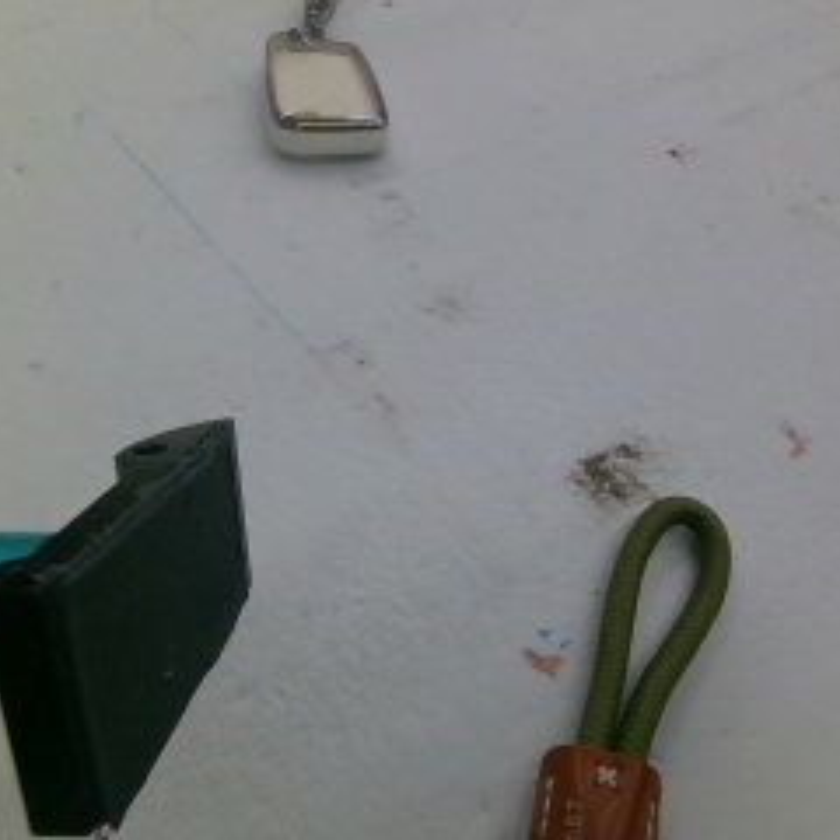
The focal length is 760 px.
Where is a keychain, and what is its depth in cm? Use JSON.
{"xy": [327, 110], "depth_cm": 25.9}
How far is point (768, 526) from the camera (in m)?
0.194
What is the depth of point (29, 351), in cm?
20.0
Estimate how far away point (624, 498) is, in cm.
19.4
